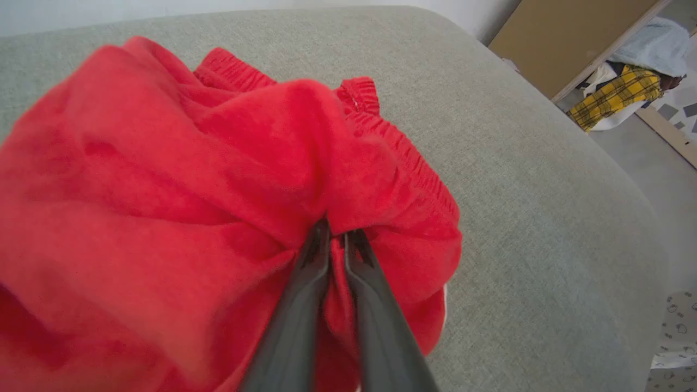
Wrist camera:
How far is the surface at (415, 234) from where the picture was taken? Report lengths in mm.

The surface at (415, 234) sits about 113 millimetres away.

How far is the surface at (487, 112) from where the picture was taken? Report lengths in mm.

The surface at (487, 112) sits about 273 millimetres away.

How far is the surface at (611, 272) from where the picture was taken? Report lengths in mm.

The surface at (611, 272) sits about 209 millimetres away.

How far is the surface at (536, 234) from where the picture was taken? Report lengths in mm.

The surface at (536, 234) sits about 198 millimetres away.

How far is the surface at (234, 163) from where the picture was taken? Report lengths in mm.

The surface at (234, 163) sits about 102 millimetres away.

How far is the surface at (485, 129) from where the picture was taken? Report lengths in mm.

The surface at (485, 129) sits about 252 millimetres away.

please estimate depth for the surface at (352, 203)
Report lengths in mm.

I'd estimate 99 millimetres.

